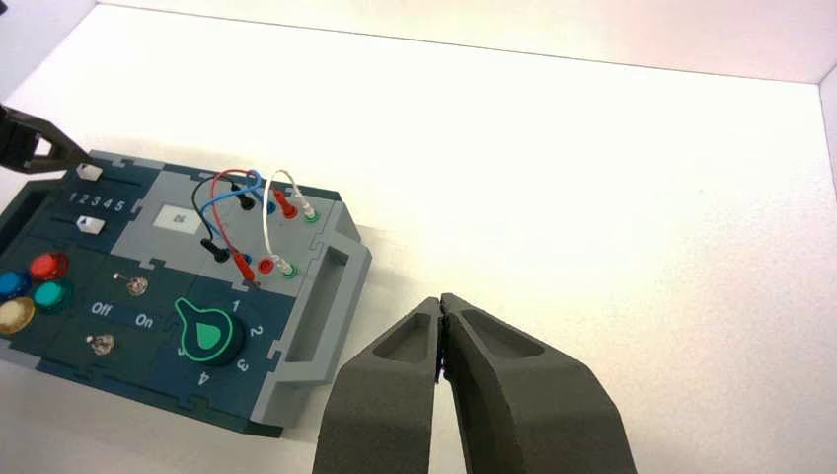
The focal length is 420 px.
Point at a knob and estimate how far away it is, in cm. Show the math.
Location: (213, 330)
Edge pixels: (196, 360), (214, 308)
Size in the image = sqrt((214 - 196)^2 + (360 - 308)^2) = 55 px
Actual size ≈ 4.1 cm
Depth = focal length * actual size / size in the image = 420 * 4.1 / 55 = 31.3 cm
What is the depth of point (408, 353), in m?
0.092
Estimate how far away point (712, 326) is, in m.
0.398
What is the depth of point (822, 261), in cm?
41.6
